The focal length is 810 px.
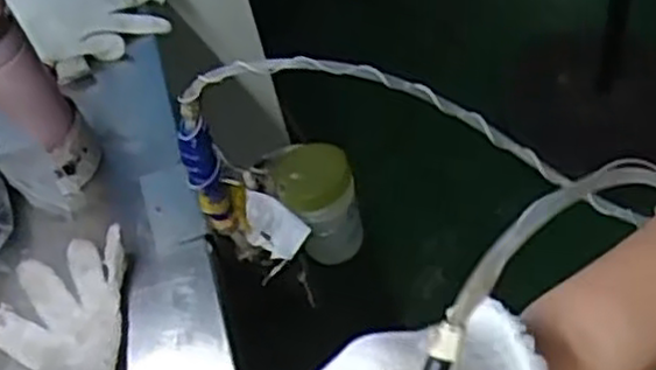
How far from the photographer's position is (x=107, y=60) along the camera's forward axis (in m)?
0.897

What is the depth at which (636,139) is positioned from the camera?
1.775 m

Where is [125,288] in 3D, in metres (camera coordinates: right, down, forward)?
(-0.169, 0.086, 0.749)

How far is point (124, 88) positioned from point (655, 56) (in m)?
1.262

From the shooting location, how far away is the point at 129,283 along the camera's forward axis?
765 millimetres

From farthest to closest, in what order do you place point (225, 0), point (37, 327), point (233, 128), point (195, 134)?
point (233, 128) > point (225, 0) > point (37, 327) > point (195, 134)

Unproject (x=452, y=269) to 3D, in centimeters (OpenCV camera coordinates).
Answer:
(22.7, 15.2, 147.9)

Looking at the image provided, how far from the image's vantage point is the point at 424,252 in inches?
57.42

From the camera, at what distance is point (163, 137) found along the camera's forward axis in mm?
885

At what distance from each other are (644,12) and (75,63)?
113.9 centimetres

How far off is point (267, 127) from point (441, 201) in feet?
1.145

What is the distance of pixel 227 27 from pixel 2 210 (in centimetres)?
42.7

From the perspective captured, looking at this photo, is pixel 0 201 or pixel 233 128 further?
pixel 233 128

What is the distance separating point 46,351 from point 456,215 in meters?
0.845

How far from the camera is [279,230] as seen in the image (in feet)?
2.677

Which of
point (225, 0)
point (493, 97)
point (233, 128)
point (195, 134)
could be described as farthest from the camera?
point (493, 97)

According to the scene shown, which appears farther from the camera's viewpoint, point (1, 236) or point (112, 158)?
point (112, 158)

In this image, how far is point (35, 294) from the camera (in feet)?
2.453

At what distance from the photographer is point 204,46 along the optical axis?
1104mm

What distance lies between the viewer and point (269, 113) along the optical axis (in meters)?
1.228

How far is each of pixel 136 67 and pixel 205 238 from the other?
248 millimetres

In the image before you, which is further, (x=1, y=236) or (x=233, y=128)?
(x=233, y=128)

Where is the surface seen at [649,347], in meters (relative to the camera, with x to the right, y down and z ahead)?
(0.129, 0.066, 0.318)
